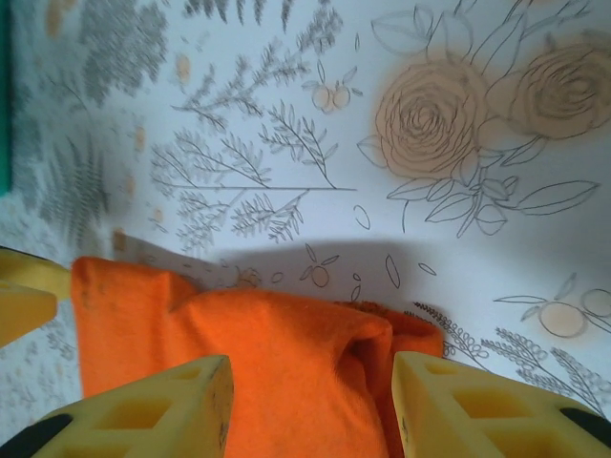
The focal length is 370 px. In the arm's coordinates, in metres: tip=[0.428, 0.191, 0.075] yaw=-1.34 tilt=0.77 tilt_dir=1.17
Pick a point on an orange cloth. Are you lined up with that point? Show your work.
Orange cloth: pixel (310, 358)
Spot straight below the gripper: (378, 335)
Error right in the picture ≈ -0.020 m
Error up in the picture ≈ -0.009 m
Picture right, in the arm's axes = (cos(yaw), sin(yaw)) = (cos(-1.34), sin(-1.34)) = (0.229, -0.973)
Picture up, in the arm's axes = (-sin(yaw), cos(yaw)) = (0.973, 0.229)
Move = error right × picture right + error up × picture up = -0.020 × (0.229, -0.973) + (-0.009) × (0.973, 0.229) = (-0.013, 0.017) m
Goal = tip + move = (0.428, 0.191) + (-0.013, 0.017) = (0.415, 0.208) m
Distance to move = √((-0.013)² + 0.017²) = 0.021 m
Lined up (within 0.02 m)? 0.021 ≥ 0.02, so no
